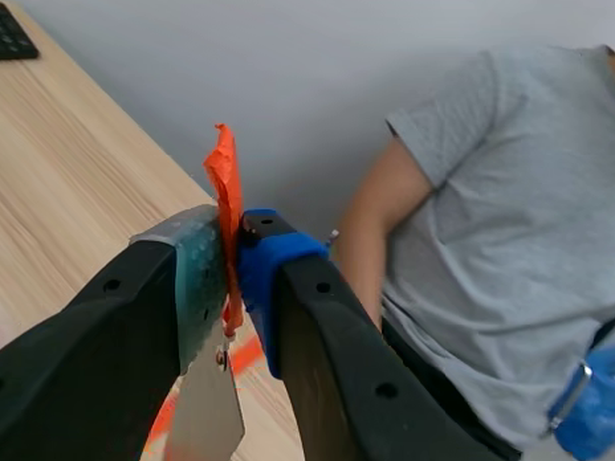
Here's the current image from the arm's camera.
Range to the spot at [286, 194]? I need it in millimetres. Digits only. 1085
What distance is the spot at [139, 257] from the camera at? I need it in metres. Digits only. 0.096
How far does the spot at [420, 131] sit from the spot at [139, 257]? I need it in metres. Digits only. 0.775
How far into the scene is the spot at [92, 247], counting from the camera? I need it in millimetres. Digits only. 507
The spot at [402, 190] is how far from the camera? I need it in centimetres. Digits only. 83.4
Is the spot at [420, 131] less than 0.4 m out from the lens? No
